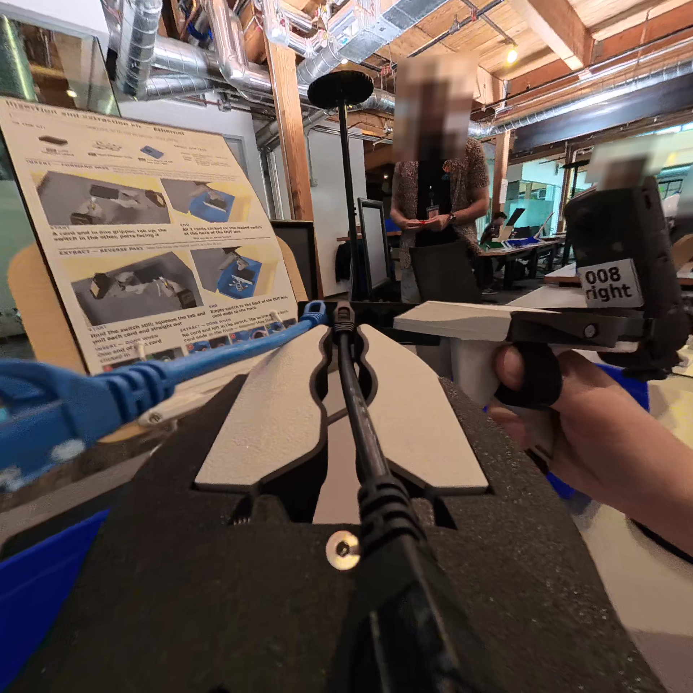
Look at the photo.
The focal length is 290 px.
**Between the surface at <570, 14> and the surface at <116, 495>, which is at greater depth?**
the surface at <570, 14>

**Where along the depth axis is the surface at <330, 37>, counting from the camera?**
7.7 feet

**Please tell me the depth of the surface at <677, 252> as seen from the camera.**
3.7 feet

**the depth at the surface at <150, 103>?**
9.9 feet

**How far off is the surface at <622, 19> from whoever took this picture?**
12.4 feet

